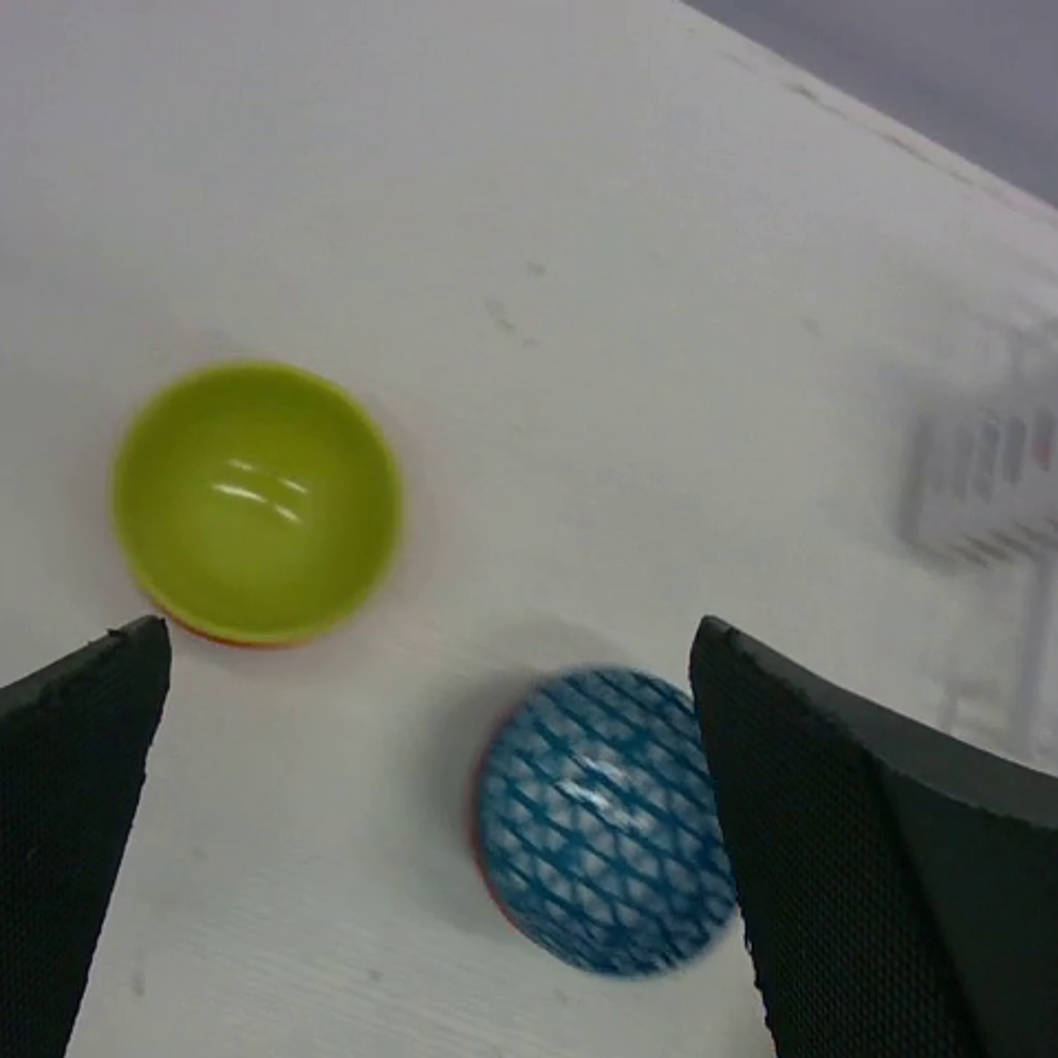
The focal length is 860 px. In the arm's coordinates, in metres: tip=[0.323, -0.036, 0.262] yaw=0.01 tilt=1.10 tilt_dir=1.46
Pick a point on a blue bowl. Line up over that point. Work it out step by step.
Blue bowl: at (598, 843)
Where the gripper would land: (314, 721)
Gap right in the image ≈ 0.108 m
Gap up in the image ≈ -0.048 m
Image right, in the arm's axes = (cos(yaw), sin(yaw)) = (cos(0.01), sin(0.01)) = (1.000, 0.010)
Image up, in the arm's axes = (-sin(yaw), cos(yaw)) = (-0.010, 1.000)
Move = gap right × image right + gap up × image up = 0.108 × (1.000, 0.010) + (-0.048) × (-0.010, 1.000) = (0.108, -0.047) m
Target = tip + move = (0.323, -0.036) + (0.108, -0.047) = (0.431, -0.083) m
Length of the move = √(0.108² + (-0.047)²) = 0.118 m
Lined up already (within 0.02 m)? 0.118 ≥ 0.02, so no
